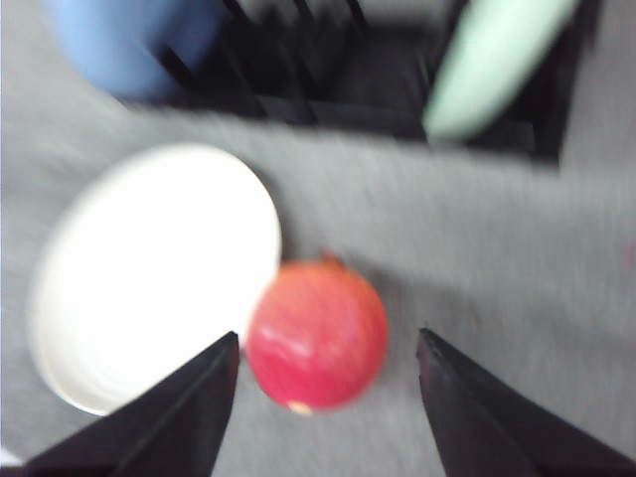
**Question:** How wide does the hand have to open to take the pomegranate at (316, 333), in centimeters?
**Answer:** around 6.8 cm

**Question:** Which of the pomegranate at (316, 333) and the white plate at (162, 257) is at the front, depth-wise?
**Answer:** the pomegranate

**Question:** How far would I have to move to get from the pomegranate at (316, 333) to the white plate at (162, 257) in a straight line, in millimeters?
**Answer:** around 190 mm

